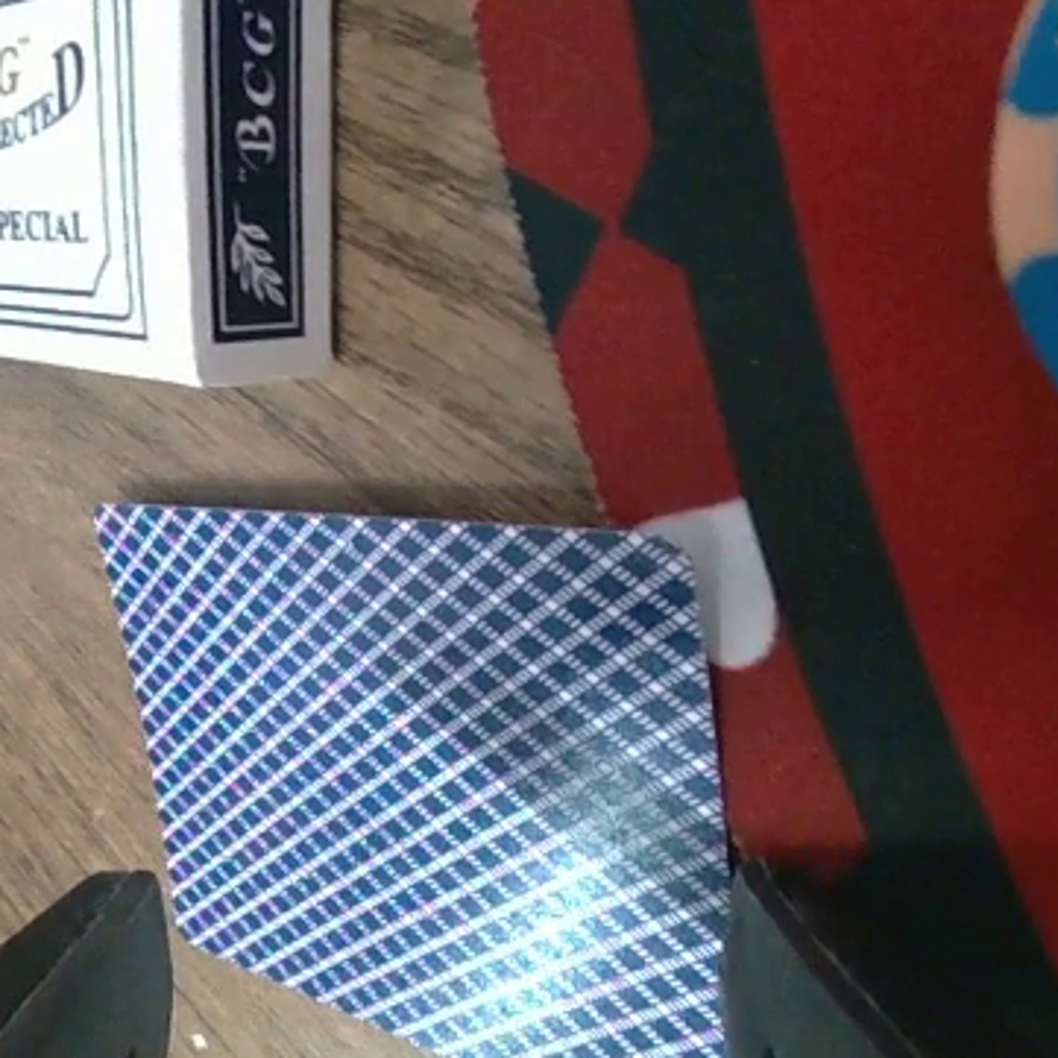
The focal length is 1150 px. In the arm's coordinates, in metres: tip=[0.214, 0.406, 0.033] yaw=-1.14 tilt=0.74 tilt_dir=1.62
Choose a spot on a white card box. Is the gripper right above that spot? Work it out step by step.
White card box: at (86, 4)
Where the gripper would land: (555, 868)
Error right in the image ~ -0.040 m
Error up in the image ~ 0.079 m
Image right, in the arm's axes = (cos(yaw), sin(yaw)) = (cos(-1.14), sin(-1.14)) = (0.418, -0.909)
Image up, in the arm's axes = (-sin(yaw), cos(yaw)) = (0.909, 0.418)
Move = error right * image right + error up * image up = -0.040 * (0.418, -0.909) + 0.079 * (0.909, 0.418) = (0.055, 0.069) m
Target = tip + move = (0.214, 0.406) + (0.055, 0.069) = (0.269, 0.475) m
Length of the move = sqrt(0.055**2 + 0.069**2) = 0.088 m
Lined up (within 0.02 m)? 0.088 >= 0.02, so no
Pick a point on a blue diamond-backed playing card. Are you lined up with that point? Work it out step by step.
Blue diamond-backed playing card: at (429, 737)
Where the gripper would land: (555, 868)
Error right in the image ~ -0.016 m
Error up in the image ~ 0.009 m
Image right, in the arm's axes = (cos(yaw), sin(yaw)) = (cos(-1.14), sin(-1.14)) = (0.418, -0.909)
Image up, in the arm's axes = (-sin(yaw), cos(yaw)) = (0.909, 0.418)
Move = error right * image right + error up * image up = -0.016 * (0.418, -0.909) + 0.009 * (0.909, 0.418) = (0.001, 0.018) m
Target = tip + move = (0.214, 0.406) + (0.001, 0.018) = (0.215, 0.424) m
Length of the move = sqrt(0.001**2 + 0.018**2) = 0.018 m
Lined up (within 0.02 m)? 0.018 < 0.02, so yes
